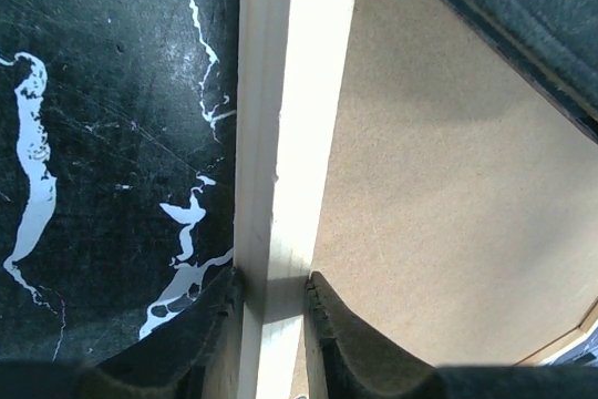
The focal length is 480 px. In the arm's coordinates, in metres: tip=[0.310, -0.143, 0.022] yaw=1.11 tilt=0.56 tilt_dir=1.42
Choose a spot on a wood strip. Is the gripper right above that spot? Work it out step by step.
Wood strip: pixel (294, 32)
Spot straight below the gripper: (263, 264)
Gap right in the picture ≈ 0.000 m
Gap up in the picture ≈ 0.078 m
Picture right, in the arm's axes = (cos(yaw), sin(yaw)) = (cos(1.11), sin(1.11)) = (0.445, 0.896)
Picture up, in the arm's axes = (-sin(yaw), cos(yaw)) = (-0.896, 0.445)
Move = gap right × picture right + gap up × picture up = 0.000 × (0.445, 0.896) + 0.078 × (-0.896, 0.445) = (-0.070, 0.035) m
New position = tip + move = (0.310, -0.143) + (-0.070, 0.035) = (0.240, -0.108) m
Distance to move = √((-0.070)² + 0.035²) = 0.078 m
Lined up (within 0.02 m)? 0.078 ≥ 0.02, so no
